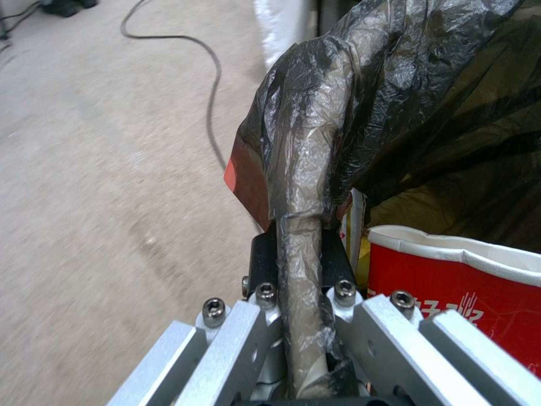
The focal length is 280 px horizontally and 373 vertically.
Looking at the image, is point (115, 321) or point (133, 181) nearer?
point (115, 321)

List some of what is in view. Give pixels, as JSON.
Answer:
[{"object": "red-and-white paper cup", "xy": [451, 282]}]

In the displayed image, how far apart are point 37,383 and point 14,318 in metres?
0.139

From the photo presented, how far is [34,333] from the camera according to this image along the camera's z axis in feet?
1.767

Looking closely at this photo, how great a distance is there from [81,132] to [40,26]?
2.487 feet

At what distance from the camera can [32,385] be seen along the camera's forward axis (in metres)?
0.490

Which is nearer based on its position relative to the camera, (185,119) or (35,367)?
(35,367)

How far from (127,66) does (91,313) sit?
792 millimetres

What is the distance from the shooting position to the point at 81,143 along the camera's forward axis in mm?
845

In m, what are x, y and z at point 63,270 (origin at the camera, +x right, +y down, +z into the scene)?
(-0.460, 0.113, 0.616)

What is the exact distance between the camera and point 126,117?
0.902 meters

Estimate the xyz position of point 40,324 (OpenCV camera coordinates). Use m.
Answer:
(-0.459, 0.182, 0.549)

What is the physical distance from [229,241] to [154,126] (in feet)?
1.429

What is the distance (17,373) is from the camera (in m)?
0.500

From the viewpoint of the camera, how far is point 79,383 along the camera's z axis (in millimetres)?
483

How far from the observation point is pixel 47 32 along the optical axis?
1.249m

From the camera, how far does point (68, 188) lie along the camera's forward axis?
2.459ft

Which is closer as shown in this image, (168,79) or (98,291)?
(98,291)
